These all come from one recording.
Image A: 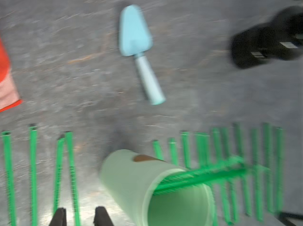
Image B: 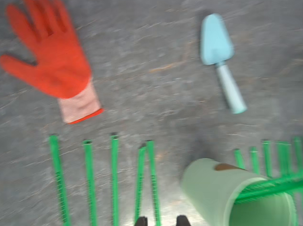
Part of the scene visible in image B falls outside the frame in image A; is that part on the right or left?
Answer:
Left
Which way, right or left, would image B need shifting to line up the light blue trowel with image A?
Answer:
Left
